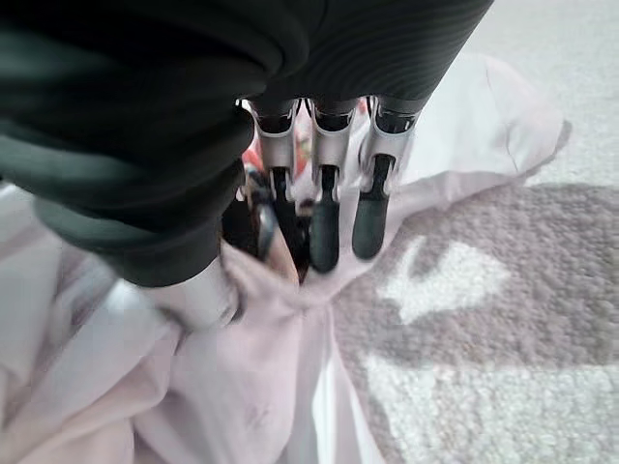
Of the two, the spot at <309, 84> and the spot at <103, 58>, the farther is the spot at <309, 84>.
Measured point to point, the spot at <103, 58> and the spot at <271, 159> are 10.0 centimetres apart.
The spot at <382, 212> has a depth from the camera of 14.4 centimetres.
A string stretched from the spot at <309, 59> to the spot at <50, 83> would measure 5.1 centimetres.
